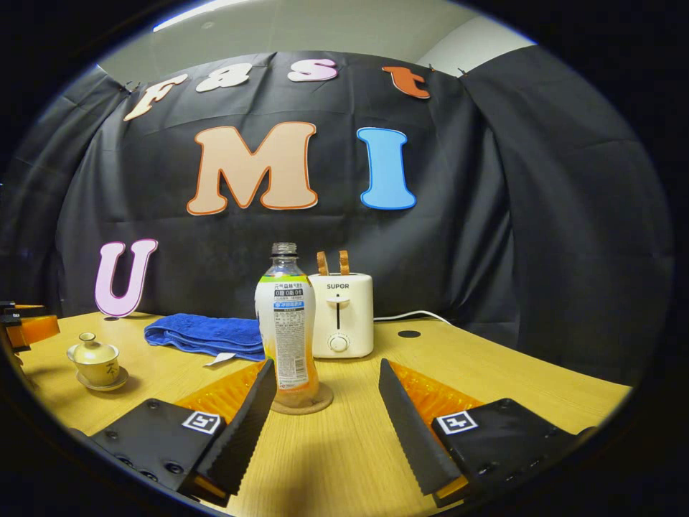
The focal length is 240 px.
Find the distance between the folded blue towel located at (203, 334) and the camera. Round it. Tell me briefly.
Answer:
Roughly 0.40 meters from the viewpoint.
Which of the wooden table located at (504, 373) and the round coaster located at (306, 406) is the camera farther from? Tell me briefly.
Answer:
The wooden table, I'd say.
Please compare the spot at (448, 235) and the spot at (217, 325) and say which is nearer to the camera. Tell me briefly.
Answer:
The spot at (217, 325) is nearer.
